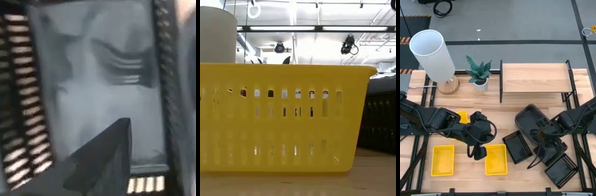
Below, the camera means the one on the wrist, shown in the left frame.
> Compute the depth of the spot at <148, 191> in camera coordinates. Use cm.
about 21.0 centimetres
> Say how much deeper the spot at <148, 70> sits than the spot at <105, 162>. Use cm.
about 13.6 centimetres
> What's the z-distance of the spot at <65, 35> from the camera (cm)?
about 21.6 centimetres
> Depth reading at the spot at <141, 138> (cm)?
about 22.3 centimetres
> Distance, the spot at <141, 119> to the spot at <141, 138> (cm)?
about 1.4 centimetres
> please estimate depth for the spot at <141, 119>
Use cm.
about 21.9 centimetres
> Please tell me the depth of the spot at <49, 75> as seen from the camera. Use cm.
about 22.6 centimetres
